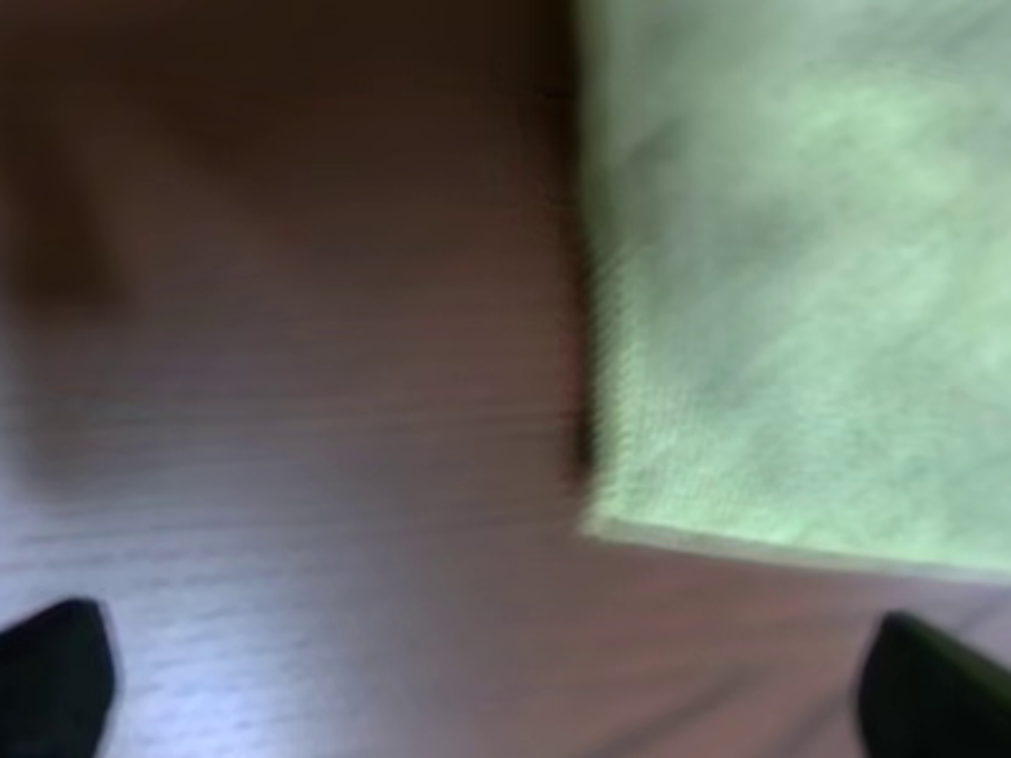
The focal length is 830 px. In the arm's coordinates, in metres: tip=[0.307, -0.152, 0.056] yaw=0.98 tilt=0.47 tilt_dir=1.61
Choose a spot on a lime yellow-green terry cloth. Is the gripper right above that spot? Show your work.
Lime yellow-green terry cloth: at (938, 92)
Going straight down, the gripper lands at: (344, 475)
Offset right in the picture ≈ 0.137 m
Offset up in the picture ≈ 0.076 m
Picture right, in the arm's axes = (cos(yaw), sin(yaw)) = (cos(0.98), sin(0.98)) = (0.557, 0.830)
Picture up, in the arm's axes = (-sin(yaw), cos(yaw)) = (-0.830, 0.557)
Move = offset right × picture right + offset up × picture up = 0.137 × (0.557, 0.830) + 0.076 × (-0.830, 0.557) = (0.013, 0.156) m
New position = tip + move = (0.307, -0.152) + (0.013, 0.156) = (0.320, 0.004) m
Distance to move = √(0.013² + 0.156²) = 0.157 m
Lined up (within 0.02 m)? 0.157 ≥ 0.02, so no
